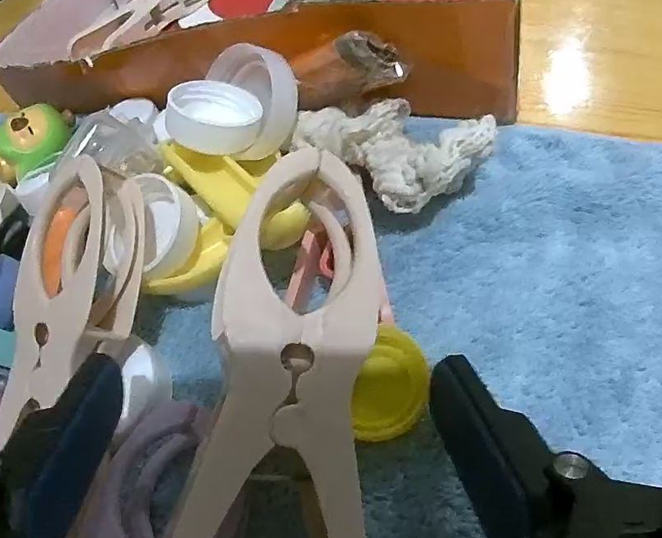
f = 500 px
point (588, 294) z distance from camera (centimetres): 13
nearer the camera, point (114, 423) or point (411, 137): point (114, 423)
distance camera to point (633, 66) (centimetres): 18
